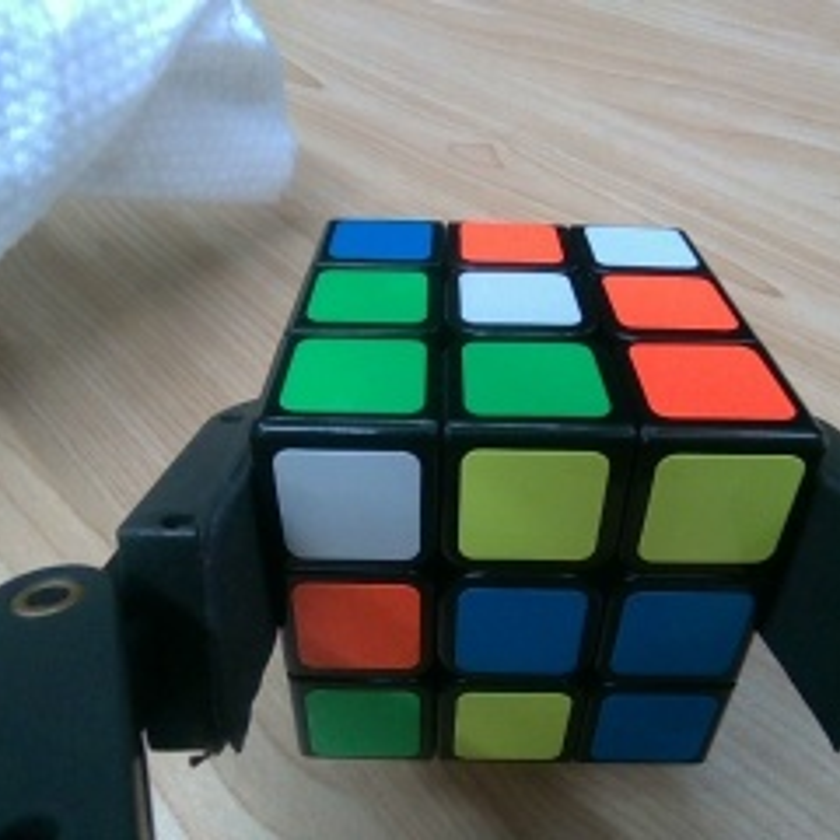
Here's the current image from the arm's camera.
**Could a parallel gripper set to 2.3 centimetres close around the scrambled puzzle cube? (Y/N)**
N

